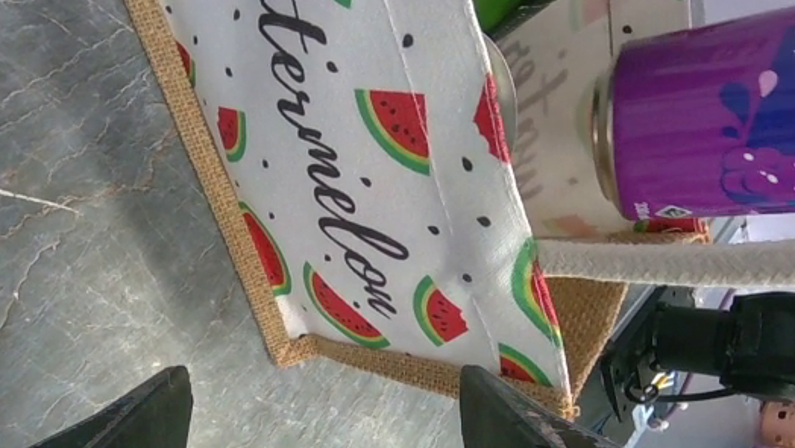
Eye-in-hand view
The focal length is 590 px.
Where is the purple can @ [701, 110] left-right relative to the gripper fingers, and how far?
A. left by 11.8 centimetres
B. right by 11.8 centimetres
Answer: B
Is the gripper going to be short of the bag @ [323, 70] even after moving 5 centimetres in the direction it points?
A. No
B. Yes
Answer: B
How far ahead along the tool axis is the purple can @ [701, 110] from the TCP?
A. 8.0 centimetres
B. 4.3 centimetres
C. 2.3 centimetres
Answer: A
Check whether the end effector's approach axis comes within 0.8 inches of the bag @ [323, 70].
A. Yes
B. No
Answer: B
